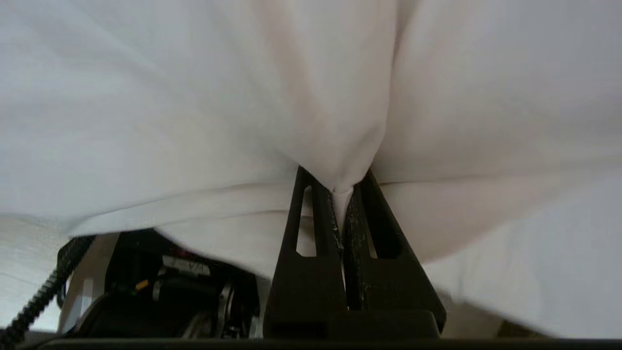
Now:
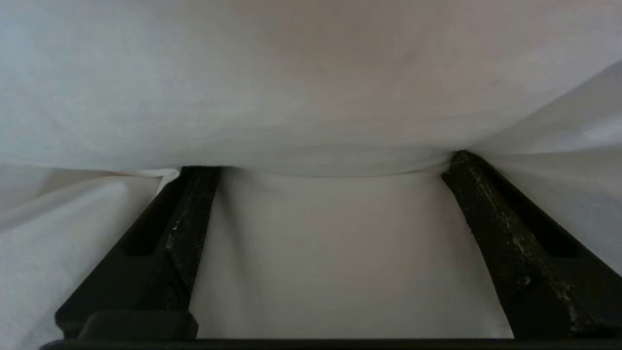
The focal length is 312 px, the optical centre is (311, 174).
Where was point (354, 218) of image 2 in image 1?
out of view
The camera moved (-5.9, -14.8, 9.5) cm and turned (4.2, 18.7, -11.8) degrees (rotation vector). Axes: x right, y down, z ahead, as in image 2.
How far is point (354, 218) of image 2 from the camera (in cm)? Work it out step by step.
In image 1: out of view, so can't triangulate
Estimated depth: about 10.9 cm
